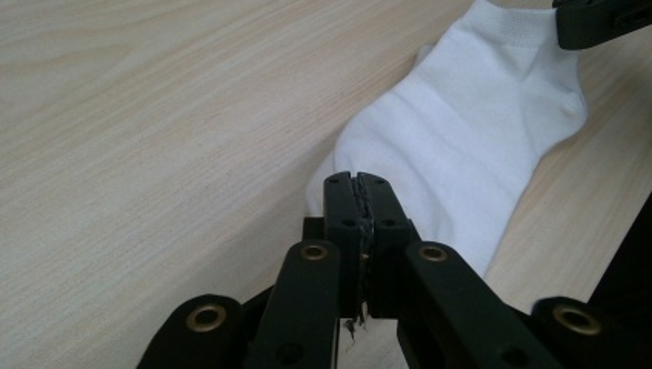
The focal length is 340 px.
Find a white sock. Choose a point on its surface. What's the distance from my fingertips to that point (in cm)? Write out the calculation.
Where the fingertips would meet: pixel (354, 206), depth ≈ 11.4 cm
White sock: pixel (454, 136), depth ≈ 16.5 cm
Forward = object depth - fingertip depth = 16.5 - 11.4 = 5.1 cm
Right of the fingertips ≈ 5.4 cm
Down from the fingertips ≈ -3.2 cm
Total distance = √(forward² + right² + down²) = √(5.1² + 5.4² + (-3.2)²) = 8.1 cm
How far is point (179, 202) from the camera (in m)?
0.139
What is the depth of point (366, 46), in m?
0.199
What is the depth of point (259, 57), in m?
0.180
